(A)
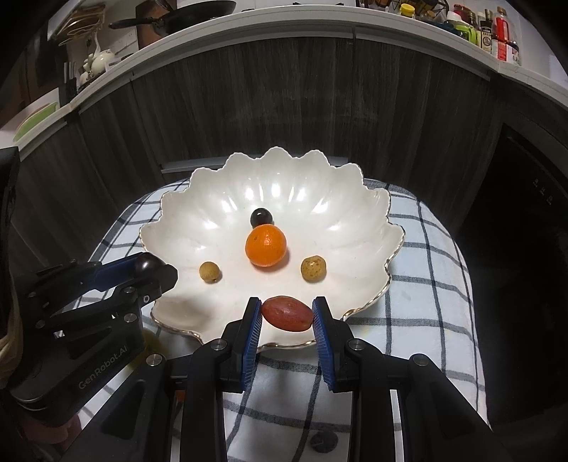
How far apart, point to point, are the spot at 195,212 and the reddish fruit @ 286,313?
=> 0.23 meters.
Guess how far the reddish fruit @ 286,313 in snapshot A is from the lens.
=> 0.11 meters.
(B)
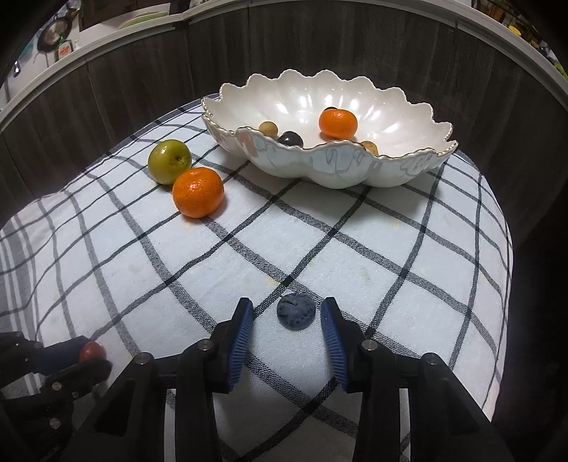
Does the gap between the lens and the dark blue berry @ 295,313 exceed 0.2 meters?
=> No.
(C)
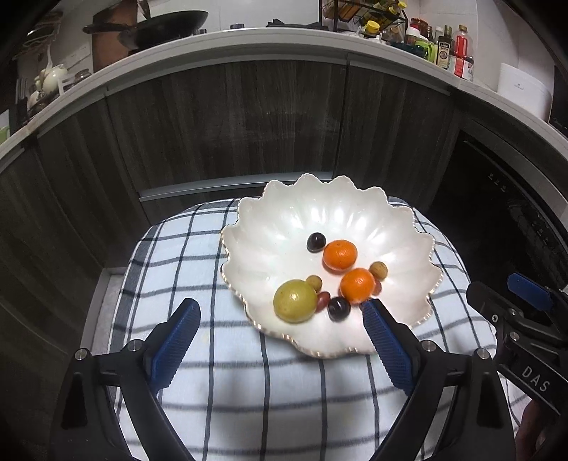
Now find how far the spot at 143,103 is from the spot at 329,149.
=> 0.50 meters.
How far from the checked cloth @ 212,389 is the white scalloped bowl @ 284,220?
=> 0.26 meters.
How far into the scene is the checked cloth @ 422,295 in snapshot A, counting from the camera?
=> 0.21 meters.
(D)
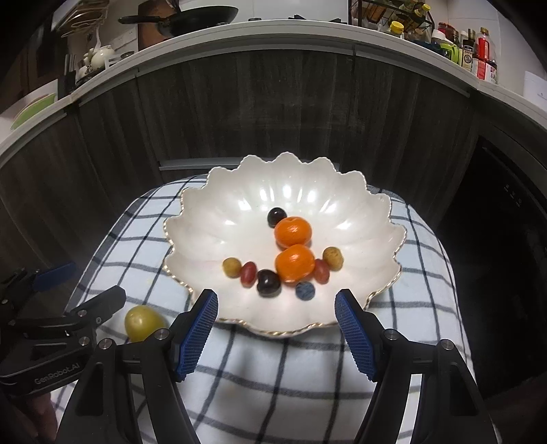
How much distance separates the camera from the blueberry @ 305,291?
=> 0.22 meters.
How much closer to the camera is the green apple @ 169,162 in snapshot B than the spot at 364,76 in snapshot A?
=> 0.17 meters.
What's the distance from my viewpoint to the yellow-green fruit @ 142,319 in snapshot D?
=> 0.17 meters.
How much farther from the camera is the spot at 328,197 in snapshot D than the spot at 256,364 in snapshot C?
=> 0.11 meters.
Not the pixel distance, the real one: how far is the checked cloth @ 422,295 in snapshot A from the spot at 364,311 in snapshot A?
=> 0.07 meters.
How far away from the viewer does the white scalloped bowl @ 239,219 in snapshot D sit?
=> 0.32 meters.
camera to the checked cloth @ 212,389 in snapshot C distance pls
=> 0.19 meters.
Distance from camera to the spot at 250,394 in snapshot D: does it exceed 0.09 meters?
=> Yes.
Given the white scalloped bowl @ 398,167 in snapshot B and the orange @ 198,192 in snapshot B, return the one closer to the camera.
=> The white scalloped bowl.
